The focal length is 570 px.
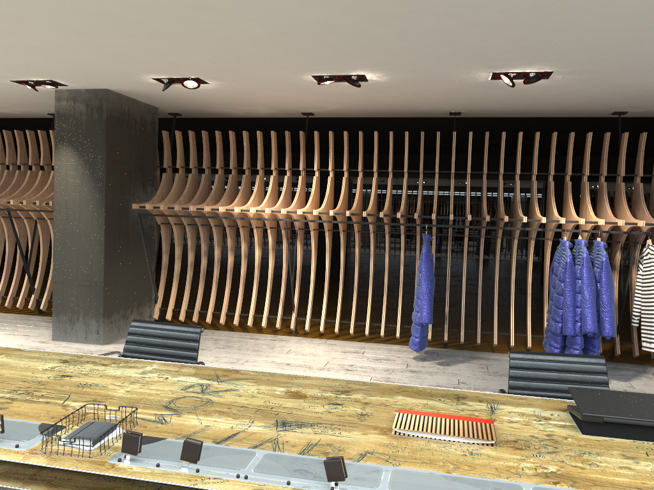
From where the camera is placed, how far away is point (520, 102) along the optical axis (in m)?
6.06

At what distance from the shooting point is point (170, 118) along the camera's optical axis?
882 cm

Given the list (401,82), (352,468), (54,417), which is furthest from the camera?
(401,82)

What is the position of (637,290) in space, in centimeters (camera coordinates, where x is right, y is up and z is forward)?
(319, -57, 582)

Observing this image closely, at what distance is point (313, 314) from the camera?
8453mm

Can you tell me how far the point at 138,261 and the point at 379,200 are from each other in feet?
25.5

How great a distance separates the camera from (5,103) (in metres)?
7.18

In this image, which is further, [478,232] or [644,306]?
[478,232]

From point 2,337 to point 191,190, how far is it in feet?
8.98

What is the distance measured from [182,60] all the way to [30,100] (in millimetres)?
3219

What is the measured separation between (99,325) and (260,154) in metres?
2.74

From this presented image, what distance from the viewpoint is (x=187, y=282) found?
24.0ft

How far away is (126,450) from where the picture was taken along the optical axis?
5.76 ft

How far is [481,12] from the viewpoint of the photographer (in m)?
3.42

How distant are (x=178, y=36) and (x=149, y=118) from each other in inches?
120

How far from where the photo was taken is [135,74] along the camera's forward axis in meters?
5.37

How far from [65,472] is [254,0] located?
2660mm

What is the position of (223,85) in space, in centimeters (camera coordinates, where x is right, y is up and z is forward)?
(-104, 151, 570)

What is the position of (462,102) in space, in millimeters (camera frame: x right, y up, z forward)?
(1479, 1449, 6170)

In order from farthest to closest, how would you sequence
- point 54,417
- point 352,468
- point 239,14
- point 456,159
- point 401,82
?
point 456,159
point 401,82
point 239,14
point 54,417
point 352,468

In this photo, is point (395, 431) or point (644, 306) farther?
point (644, 306)

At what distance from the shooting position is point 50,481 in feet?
5.88

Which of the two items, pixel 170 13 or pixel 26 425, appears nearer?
pixel 26 425
